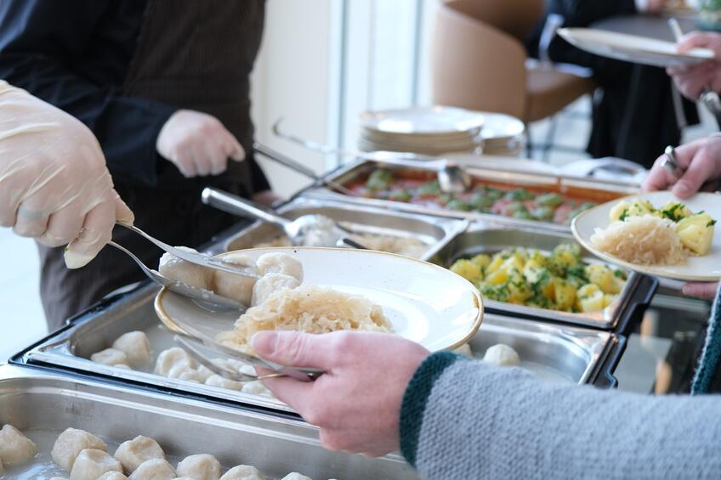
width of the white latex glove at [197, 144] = 0.10 m
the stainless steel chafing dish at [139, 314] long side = 0.57 m
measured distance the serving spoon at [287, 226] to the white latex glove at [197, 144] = 0.14 m
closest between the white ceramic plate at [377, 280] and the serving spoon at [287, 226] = The white ceramic plate
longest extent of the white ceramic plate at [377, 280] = 0.26 m
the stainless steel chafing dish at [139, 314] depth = 1.34 m
